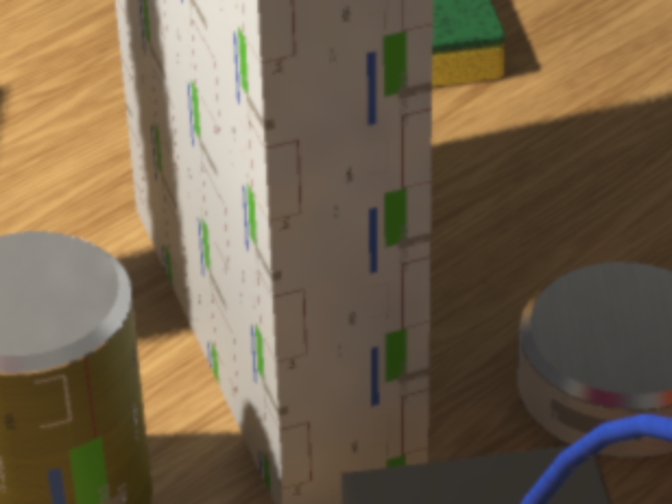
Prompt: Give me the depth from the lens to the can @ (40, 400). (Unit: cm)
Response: 74.7 centimeters

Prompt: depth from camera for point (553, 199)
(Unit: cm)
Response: 97.0 centimeters

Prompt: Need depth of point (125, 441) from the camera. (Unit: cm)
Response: 78.6 centimeters

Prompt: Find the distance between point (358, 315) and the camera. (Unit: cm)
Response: 77.1 centimeters

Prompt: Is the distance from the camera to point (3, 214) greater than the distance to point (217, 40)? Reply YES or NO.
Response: YES

